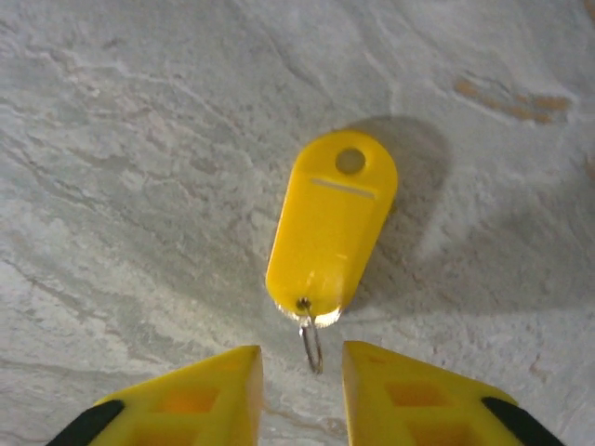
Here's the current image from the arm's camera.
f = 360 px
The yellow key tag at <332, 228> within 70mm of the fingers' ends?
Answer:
yep
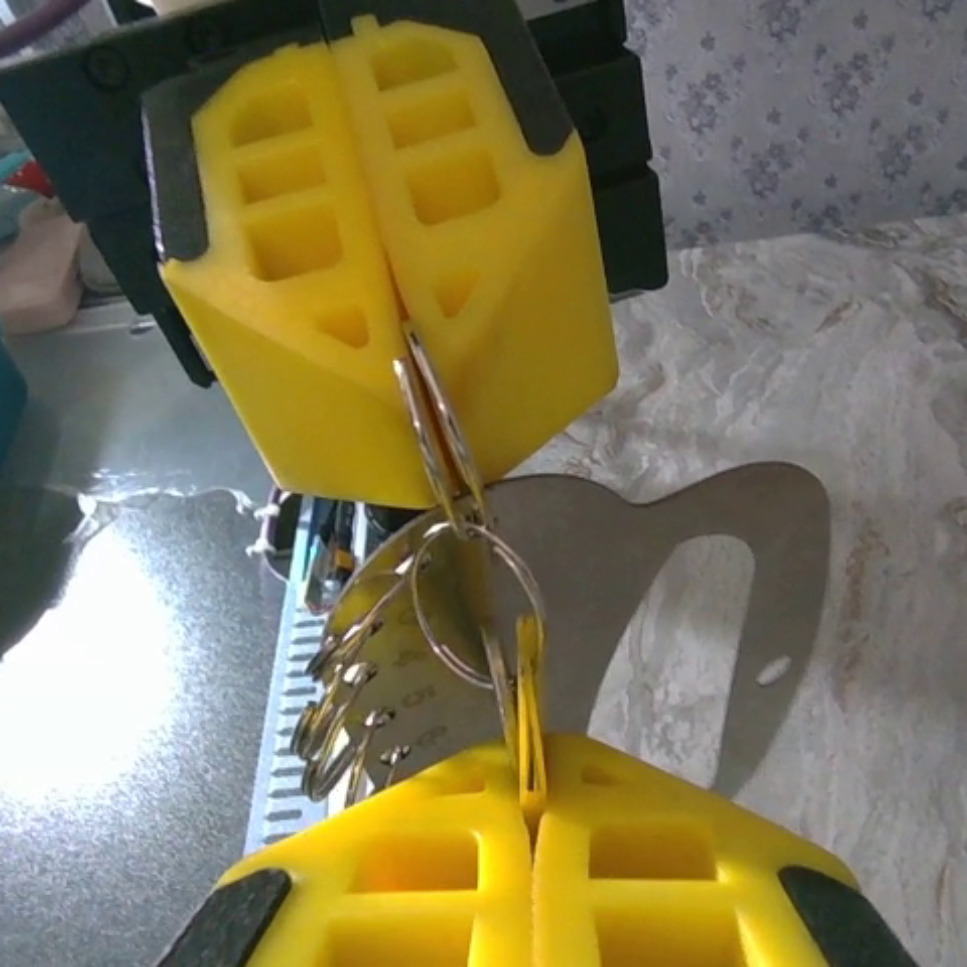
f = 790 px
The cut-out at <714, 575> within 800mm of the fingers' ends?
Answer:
yep
